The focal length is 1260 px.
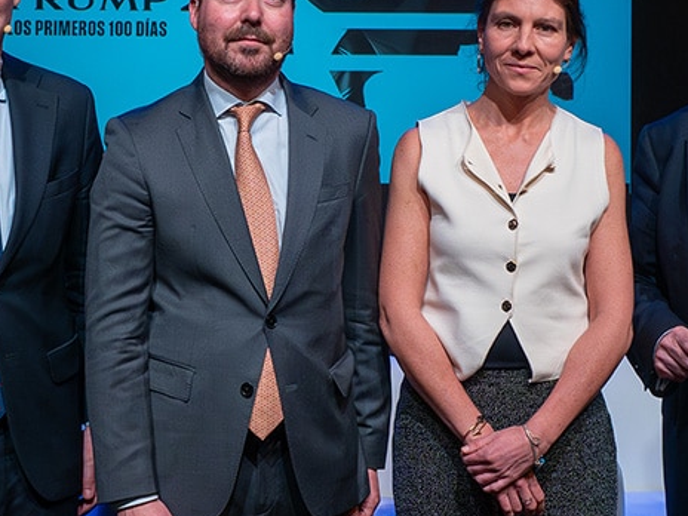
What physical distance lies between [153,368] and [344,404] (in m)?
0.36

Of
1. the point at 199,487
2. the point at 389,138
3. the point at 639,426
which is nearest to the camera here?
the point at 199,487

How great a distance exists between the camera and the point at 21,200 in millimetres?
2202

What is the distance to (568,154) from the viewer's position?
237 centimetres

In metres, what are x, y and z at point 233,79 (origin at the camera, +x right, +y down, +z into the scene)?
(-0.20, -0.32, 2.29)

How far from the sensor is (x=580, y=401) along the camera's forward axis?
2286mm

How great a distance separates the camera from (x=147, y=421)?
217cm

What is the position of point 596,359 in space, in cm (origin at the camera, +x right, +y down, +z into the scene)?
(44, 18, 230)

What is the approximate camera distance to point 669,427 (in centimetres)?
259

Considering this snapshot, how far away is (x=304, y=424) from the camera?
2213 mm

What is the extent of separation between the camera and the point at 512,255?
7.57 feet

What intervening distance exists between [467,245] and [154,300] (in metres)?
0.57

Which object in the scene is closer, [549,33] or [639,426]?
[549,33]

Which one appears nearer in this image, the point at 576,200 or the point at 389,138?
the point at 576,200

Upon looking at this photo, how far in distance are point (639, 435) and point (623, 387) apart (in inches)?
6.1

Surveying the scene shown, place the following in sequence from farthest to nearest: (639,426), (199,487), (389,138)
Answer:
(389,138)
(639,426)
(199,487)

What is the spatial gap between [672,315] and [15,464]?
1269 millimetres

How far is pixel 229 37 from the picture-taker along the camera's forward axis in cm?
226

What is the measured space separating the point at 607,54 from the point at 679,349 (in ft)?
12.4

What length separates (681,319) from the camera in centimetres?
254

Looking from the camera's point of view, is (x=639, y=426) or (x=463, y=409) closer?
(x=463, y=409)

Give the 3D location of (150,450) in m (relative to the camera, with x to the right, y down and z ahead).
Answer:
(-0.34, 0.33, 2.17)

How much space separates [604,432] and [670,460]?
0.29m
